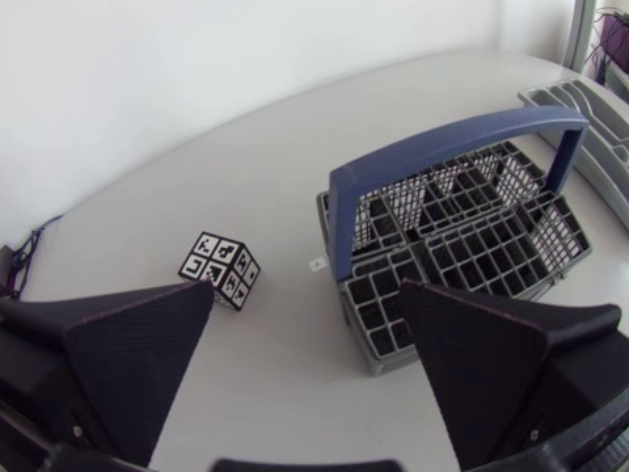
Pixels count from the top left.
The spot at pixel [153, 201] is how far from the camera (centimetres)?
46.7 centimetres
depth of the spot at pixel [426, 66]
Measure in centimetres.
58.5 centimetres
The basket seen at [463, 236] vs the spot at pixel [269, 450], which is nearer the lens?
the basket seen at [463, 236]
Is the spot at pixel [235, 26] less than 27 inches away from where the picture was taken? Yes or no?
yes
